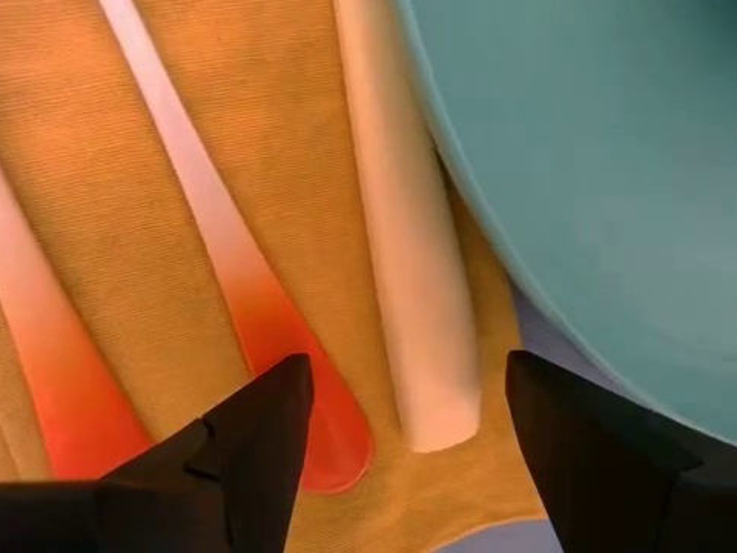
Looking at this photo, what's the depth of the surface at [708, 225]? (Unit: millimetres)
133 mm
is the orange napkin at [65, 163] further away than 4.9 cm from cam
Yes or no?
yes
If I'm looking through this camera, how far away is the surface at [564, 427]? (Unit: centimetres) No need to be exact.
8 cm
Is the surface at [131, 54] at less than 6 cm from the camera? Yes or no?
no
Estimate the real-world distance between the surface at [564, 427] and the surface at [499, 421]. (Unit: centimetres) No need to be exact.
5 cm
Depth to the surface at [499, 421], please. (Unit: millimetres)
126 mm
